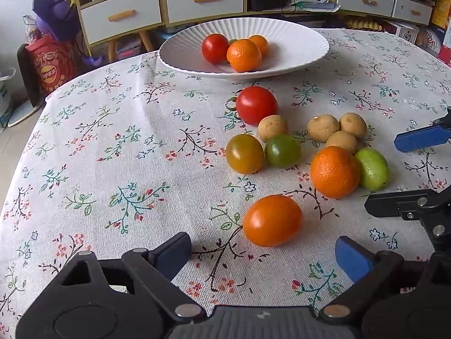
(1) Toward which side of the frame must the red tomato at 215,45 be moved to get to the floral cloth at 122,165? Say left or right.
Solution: left
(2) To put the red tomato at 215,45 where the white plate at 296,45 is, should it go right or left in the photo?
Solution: right
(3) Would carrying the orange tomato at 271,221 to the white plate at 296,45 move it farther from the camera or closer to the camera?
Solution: farther
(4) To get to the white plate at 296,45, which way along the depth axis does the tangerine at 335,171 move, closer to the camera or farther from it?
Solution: farther
